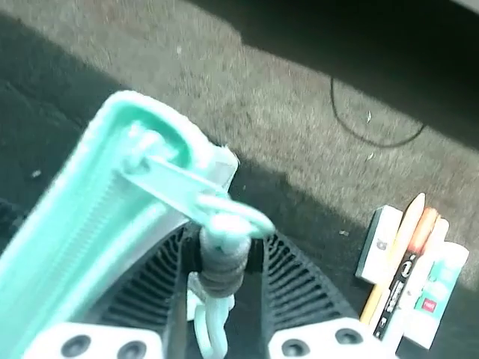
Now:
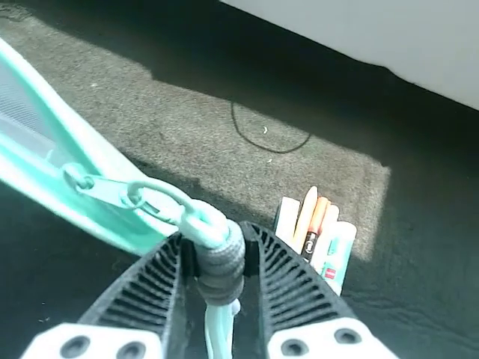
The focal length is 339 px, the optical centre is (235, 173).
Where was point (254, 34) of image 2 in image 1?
out of view
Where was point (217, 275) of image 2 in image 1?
moved
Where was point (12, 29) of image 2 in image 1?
out of view
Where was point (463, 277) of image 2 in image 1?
out of view
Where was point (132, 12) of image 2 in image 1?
out of view
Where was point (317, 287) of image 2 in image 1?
on the gripper
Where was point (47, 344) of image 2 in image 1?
on the gripper
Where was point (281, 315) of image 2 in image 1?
on the gripper
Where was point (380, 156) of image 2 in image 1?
out of view
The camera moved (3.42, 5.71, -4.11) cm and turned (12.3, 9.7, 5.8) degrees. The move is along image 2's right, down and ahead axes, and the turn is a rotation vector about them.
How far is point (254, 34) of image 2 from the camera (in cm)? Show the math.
In image 1: out of view, so can't triangulate
Estimated depth ≈ 43.3 cm
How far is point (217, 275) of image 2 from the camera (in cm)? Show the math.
In image 1: it moved, so can't triangulate
Estimated depth ≈ 12.1 cm
